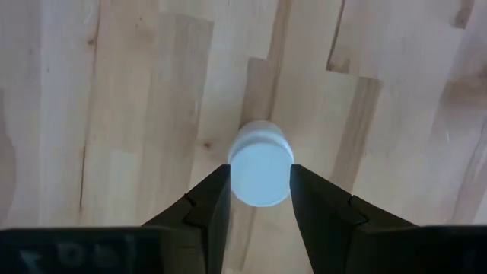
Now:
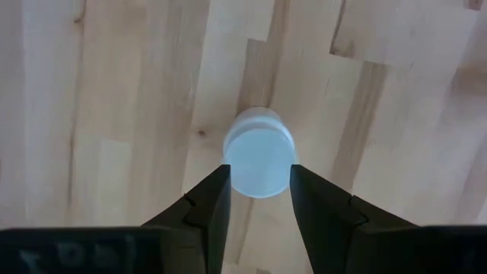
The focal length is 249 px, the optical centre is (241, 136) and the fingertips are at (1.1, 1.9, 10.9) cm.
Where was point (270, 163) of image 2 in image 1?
[271, 173]
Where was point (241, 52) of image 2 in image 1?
[243, 70]
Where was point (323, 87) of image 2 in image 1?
[320, 101]
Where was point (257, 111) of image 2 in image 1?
[259, 124]
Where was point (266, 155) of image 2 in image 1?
[267, 167]
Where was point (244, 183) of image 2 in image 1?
[247, 192]
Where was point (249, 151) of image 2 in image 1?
[252, 164]
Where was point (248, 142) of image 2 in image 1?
[251, 156]
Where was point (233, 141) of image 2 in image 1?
[237, 154]
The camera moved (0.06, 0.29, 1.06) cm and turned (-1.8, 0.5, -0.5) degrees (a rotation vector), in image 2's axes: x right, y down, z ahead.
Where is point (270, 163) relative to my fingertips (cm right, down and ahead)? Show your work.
In image 1: (271, 173)
Lens distortion: small
With the camera's turn undone = (271, 173) rotated by (1.8, -0.5, 0.5) degrees = (268, 165)
Parallax in x = 268 − 270 = -2 px, too small to triangulate
Depth by eye ≈ 11.7 cm
Right of the camera = (x − centre x) × depth / focal length = (270 − 241) × 11.7 / 249 = 1.4 cm
Down from the camera = (y − centre y) × depth / focal length = (163 − 136) × 11.7 / 249 = 1.3 cm
From the fingertips = (right, down, depth) − fingertips = (1.4, 1.3, 11.7) − (1.1, 1.9, 10.9) = (0.3, -0.6, 0.8) cm
Would the fingertips close on that exact spot? maybe
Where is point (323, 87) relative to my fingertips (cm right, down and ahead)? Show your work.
In image 1: (320, 101)
Lens distortion: small
With the camera's turn undone = (320, 101) rotated by (1.8, -0.5, 0.5) degrees = (318, 94)
Parallax in y = 94 − 87 = 7 px, too small to triangulate
Depth by eye ≈ 17.7 cm
Right of the camera = (x − centre x) × depth / focal length = (323 − 241) × 17.7 / 249 = 5.8 cm
Down from the camera = (y − centre y) × depth / focal length = (87 − 136) × 17.7 / 249 = -3.5 cm
From the fingertips = (right, down, depth) − fingertips = (5.8, -3.5, 17.7) − (1.1, 1.9, 10.9) = (4.7, -5.4, 6.8) cm
Would the fingertips close on that exact spot? no
